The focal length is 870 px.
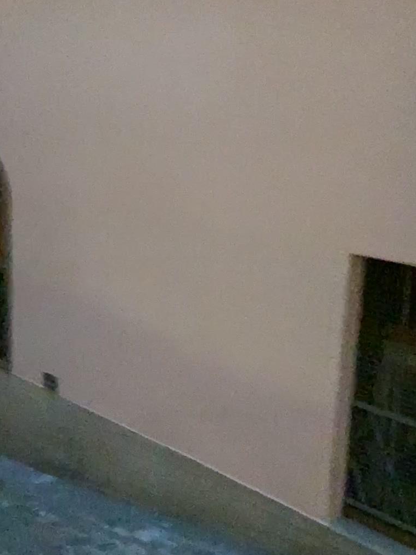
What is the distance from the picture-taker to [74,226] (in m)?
3.95

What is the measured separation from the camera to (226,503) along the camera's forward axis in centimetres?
335

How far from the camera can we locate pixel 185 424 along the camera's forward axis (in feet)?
11.5

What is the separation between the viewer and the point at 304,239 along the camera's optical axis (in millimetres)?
2928

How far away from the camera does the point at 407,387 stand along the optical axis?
2.90 metres

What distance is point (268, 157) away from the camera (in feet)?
9.89

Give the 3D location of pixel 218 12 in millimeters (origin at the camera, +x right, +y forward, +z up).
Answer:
(40, 3149, 936)

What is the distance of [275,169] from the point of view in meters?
2.99

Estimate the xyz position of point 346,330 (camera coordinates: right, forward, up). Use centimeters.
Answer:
(46, 285, -17)

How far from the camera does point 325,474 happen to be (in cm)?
294

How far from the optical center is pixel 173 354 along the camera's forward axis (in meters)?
3.51

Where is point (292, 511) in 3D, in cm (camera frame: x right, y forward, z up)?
(30, 308, -84)

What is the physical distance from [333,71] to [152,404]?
160 cm
